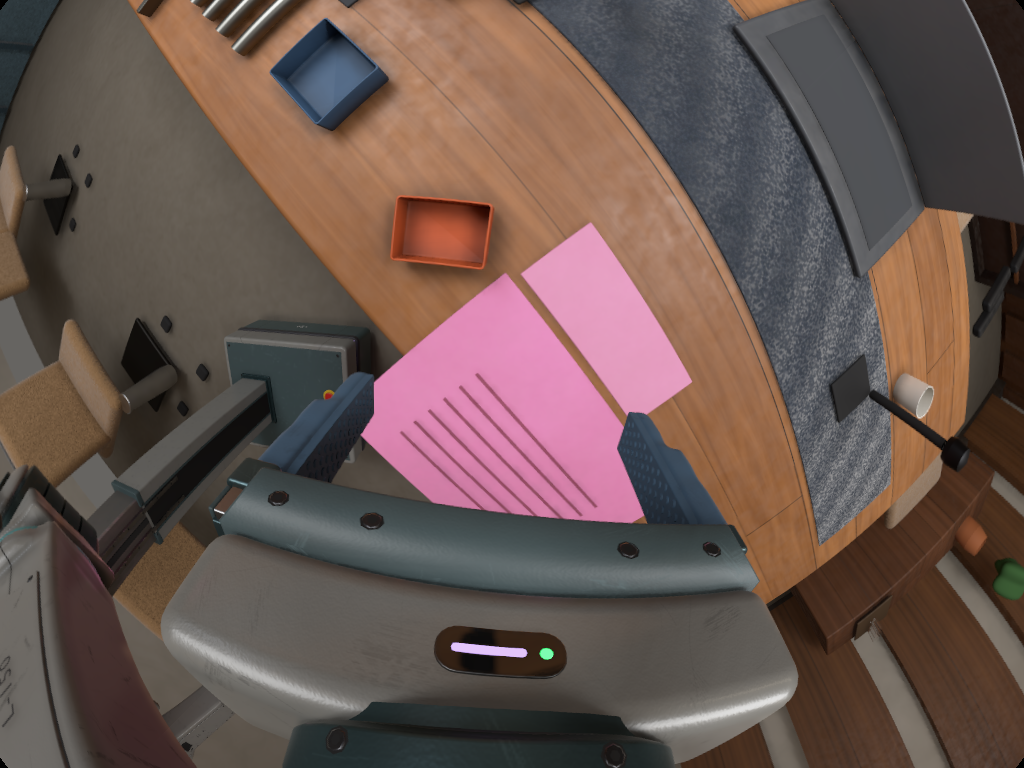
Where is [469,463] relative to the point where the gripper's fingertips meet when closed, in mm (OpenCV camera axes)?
(-71, 130, 509)

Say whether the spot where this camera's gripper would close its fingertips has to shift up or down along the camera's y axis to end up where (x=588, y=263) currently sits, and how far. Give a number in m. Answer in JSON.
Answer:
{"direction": "up", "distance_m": 0.189}

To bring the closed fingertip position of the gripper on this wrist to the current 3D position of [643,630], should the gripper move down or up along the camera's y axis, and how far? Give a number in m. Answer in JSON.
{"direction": "down", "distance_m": 0.027}

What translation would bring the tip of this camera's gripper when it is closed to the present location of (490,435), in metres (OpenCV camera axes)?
(-0.032, 0.075, 0.486)

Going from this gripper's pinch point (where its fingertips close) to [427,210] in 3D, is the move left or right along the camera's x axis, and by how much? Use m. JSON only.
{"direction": "left", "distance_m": 0.117}

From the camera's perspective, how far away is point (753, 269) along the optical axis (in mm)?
526

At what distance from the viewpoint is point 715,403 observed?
2.071 feet

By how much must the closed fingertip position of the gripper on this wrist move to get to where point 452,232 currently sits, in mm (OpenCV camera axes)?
(-80, -231, 353)

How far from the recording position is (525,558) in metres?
0.064

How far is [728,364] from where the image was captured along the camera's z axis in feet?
1.972

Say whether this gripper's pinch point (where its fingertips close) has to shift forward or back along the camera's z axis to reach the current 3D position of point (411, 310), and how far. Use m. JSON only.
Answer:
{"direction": "forward", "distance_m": 0.402}

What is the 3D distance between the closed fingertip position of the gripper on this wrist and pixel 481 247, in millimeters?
421

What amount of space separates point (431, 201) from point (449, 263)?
0.105 m

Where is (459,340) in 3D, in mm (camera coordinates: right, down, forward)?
(-81, -67, 582)

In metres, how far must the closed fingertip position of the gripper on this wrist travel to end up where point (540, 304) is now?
0.424

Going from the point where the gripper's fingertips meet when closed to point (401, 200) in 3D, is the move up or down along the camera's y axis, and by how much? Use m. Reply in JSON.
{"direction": "up", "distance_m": 0.263}

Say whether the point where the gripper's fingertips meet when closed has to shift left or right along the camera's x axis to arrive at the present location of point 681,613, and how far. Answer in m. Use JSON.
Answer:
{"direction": "right", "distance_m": 0.035}

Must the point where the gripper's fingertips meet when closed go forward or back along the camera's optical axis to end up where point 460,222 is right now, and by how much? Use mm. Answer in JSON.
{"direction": "forward", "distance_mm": 348}

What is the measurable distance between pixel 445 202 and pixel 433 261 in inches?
3.68

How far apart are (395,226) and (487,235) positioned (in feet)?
0.412
